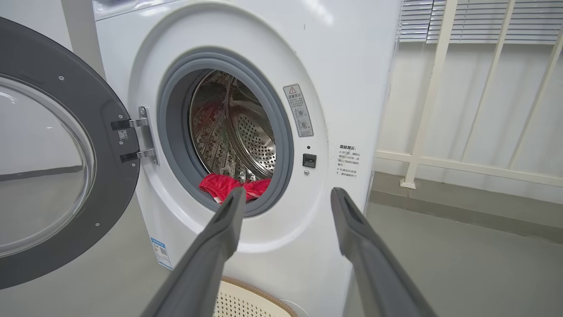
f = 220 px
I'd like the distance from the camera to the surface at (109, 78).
roughly 474 millimetres
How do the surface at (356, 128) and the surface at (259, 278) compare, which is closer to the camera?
the surface at (356, 128)
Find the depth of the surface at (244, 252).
roughly 468 millimetres
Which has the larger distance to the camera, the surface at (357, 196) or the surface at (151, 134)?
the surface at (151, 134)
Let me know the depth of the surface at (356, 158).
roughly 301 millimetres
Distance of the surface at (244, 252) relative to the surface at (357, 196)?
roughly 285 millimetres
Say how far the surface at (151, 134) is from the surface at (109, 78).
roughly 151 millimetres
